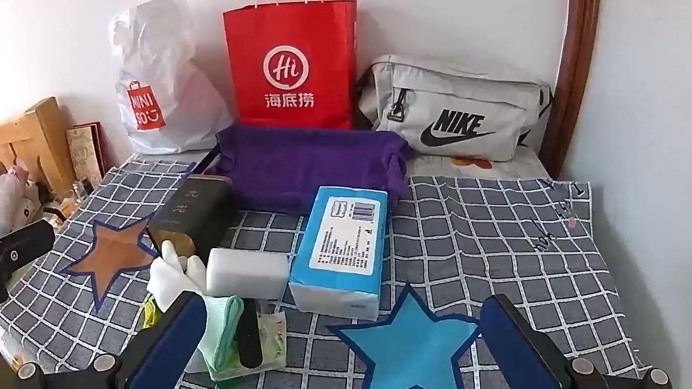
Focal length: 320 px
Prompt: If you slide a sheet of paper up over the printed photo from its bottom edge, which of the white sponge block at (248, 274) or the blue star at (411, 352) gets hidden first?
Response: The blue star

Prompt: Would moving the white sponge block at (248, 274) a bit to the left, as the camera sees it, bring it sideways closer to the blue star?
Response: No

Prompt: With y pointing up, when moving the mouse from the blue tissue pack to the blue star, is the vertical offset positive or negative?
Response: Negative

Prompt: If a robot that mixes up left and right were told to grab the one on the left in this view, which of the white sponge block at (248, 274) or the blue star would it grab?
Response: The blue star

